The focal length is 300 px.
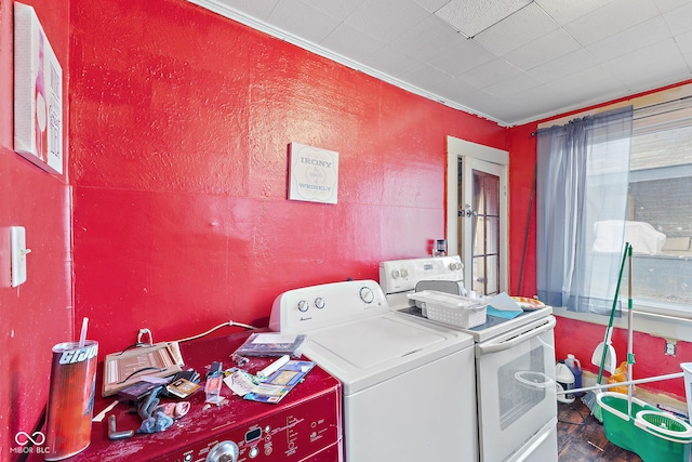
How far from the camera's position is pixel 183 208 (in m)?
1.32

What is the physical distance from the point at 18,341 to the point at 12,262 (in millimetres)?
174

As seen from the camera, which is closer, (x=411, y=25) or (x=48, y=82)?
(x=48, y=82)

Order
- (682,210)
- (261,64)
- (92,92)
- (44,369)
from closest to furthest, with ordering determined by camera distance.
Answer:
(44,369), (92,92), (261,64), (682,210)

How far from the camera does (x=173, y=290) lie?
130 centimetres

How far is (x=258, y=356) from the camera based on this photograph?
3.64ft

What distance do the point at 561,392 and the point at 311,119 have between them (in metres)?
2.45

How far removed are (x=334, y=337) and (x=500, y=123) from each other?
2772 millimetres

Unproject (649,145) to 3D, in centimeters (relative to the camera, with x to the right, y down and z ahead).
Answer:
(231, -65, 232)

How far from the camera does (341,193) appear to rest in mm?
1854

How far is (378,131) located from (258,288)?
1285 mm

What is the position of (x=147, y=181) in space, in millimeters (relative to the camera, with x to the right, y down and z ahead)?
(-813, -204, 1245)

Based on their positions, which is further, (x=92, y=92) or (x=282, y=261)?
(x=282, y=261)

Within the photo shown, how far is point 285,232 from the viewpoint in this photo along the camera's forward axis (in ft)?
5.33

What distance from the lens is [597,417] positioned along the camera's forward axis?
2213 mm

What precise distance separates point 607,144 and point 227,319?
3.01m

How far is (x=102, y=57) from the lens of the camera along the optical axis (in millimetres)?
1166

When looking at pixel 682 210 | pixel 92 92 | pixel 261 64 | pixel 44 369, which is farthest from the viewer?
pixel 682 210

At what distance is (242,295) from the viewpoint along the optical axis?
148 centimetres

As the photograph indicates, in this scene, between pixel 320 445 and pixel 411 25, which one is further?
pixel 411 25

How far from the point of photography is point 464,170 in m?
2.60

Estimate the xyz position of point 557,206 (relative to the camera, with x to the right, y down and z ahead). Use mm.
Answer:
(1832, -216, 2635)

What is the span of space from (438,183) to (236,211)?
5.33 ft
